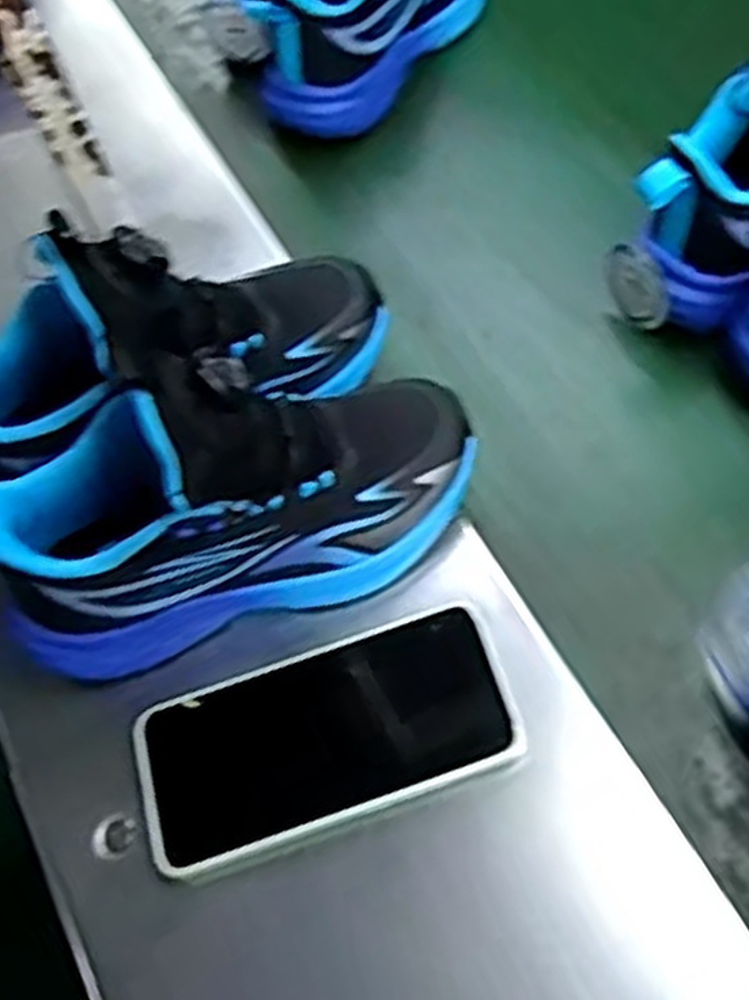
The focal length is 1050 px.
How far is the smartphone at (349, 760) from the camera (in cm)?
46.3
